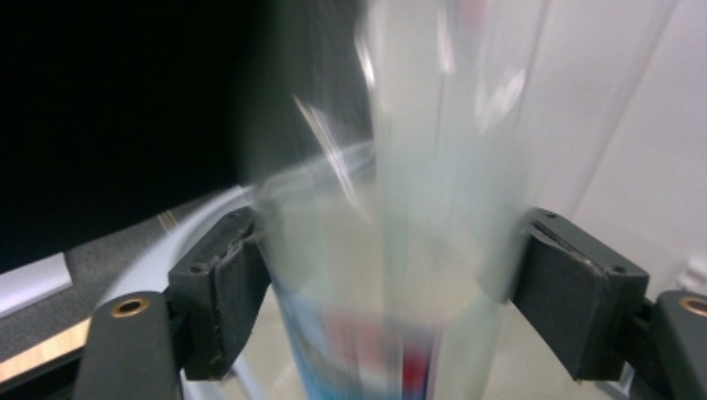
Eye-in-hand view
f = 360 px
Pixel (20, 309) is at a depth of one hundred twenty-six centimetres.
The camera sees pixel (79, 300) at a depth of one hundred thirty centimetres.
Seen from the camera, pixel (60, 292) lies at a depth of one hundred thirty centimetres.
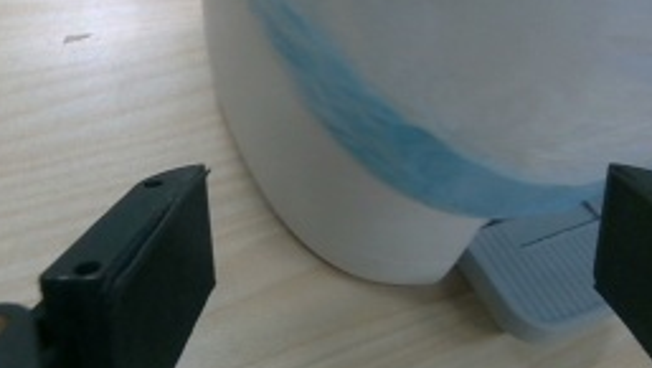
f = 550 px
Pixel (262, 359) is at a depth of seventeen centimetres.
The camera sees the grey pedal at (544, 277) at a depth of seventeen centimetres.
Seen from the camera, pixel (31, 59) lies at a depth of twenty-three centimetres.
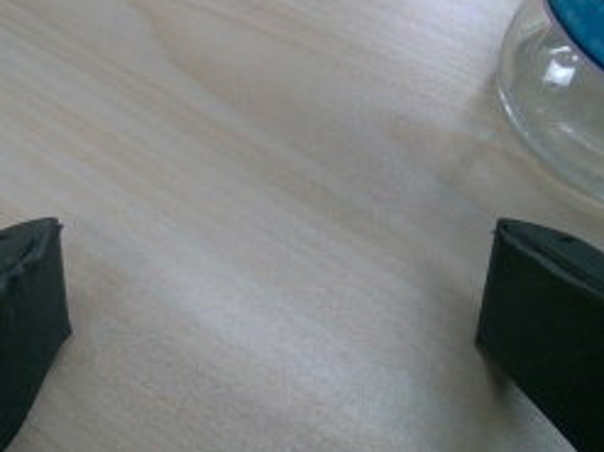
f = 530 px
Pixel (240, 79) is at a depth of thirteen centimetres.
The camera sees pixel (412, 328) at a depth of eleven centimetres.
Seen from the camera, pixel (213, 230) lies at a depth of eleven centimetres.
